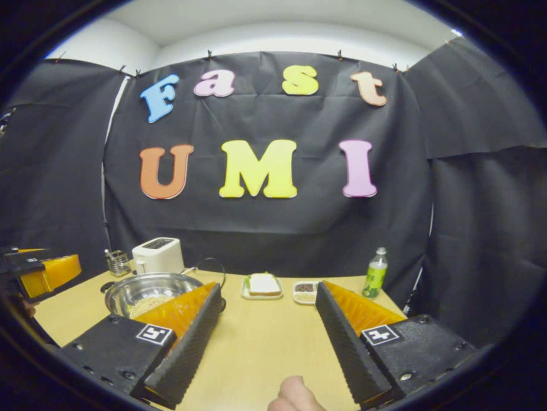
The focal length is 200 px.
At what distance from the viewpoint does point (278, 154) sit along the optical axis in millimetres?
927

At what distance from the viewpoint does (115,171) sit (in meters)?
0.861

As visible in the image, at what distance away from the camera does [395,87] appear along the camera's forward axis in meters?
0.867

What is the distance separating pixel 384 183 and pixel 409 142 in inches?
13.73

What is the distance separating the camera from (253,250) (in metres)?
0.916

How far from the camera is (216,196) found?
92.1 cm

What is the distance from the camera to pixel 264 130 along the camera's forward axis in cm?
92.5

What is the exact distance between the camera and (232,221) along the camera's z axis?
36.18 inches

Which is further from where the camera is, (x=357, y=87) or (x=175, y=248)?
(x=357, y=87)

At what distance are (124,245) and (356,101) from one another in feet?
5.443

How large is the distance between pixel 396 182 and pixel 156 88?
4.991 ft

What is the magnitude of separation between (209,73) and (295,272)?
1340mm

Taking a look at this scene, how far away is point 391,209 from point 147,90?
1.621 meters

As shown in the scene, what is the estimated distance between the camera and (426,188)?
33.77 inches

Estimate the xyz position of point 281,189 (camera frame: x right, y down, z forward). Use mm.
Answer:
(38, -88, 923)

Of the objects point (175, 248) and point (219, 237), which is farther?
point (219, 237)

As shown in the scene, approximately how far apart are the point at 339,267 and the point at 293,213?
1.292 feet

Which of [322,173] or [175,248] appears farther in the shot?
[322,173]

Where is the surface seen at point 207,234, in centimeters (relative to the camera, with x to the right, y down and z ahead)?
(-32.6, 15.9, 91.7)

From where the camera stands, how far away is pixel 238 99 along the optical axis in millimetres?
894

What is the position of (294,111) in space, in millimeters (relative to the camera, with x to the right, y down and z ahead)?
(115, -555, 914)
